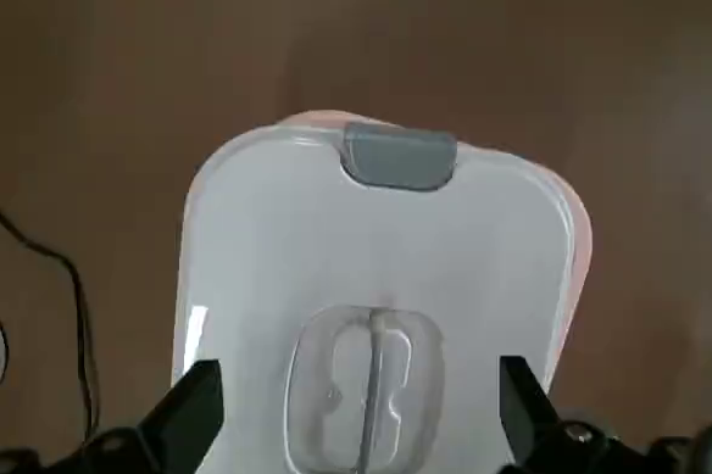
left or right from the fingertips to the white lid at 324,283:
left
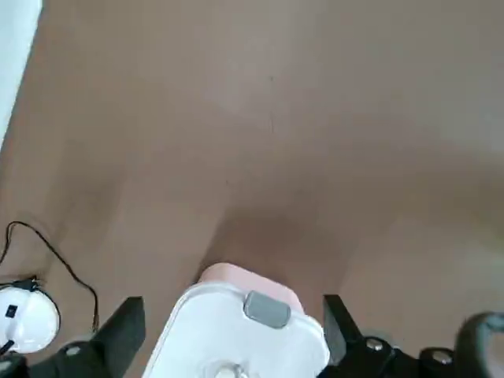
left or right from the fingertips to the white lid at 209,339:
left
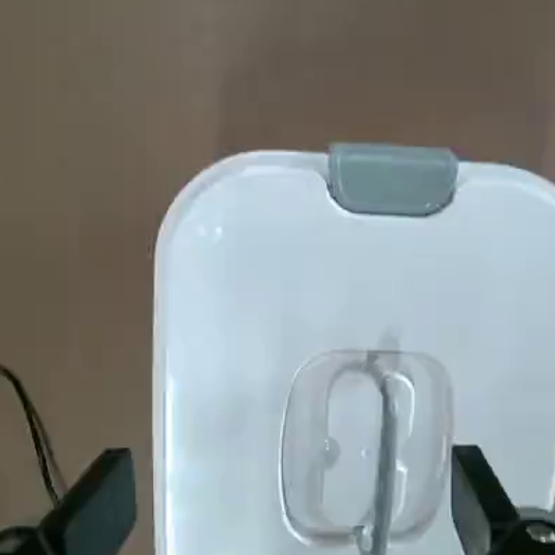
left or right from the fingertips to the white lid at 274,279:
left
